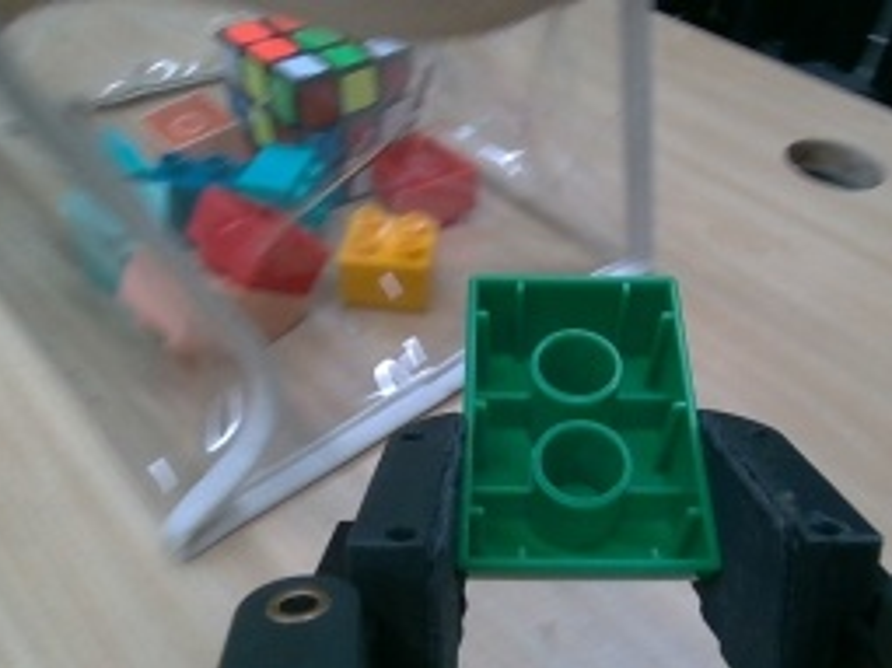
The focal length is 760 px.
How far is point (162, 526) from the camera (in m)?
0.208
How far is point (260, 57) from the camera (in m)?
0.279
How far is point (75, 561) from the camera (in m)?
0.199
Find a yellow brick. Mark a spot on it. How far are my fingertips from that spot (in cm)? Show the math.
Where the fingertips would meet: pixel (577, 478), depth: about 11.2 cm
Yellow brick: pixel (386, 253), depth: about 26.5 cm
Ahead = object depth - fingertip depth = 26.5 - 11.2 = 15.3 cm
Right of the fingertips: about -5.4 cm
Down from the fingertips: about -6.7 cm
Distance = sqrt(ahead^2 + right^2 + down^2) = sqrt(15.3^2 + (-5.4)^2 + (-6.7)^2) = 17.6 cm
